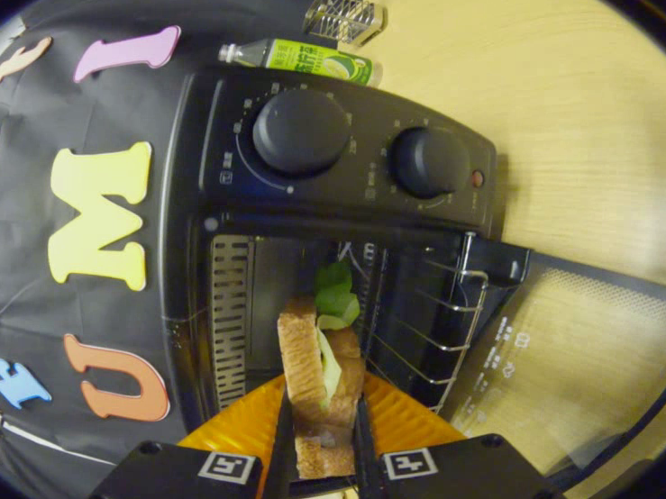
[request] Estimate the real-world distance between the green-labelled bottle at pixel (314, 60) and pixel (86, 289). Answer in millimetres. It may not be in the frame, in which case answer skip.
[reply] 709 mm
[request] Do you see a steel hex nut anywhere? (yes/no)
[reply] no
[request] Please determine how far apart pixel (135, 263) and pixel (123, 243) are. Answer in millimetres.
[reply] 62 mm
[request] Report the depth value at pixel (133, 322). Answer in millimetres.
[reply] 528 mm
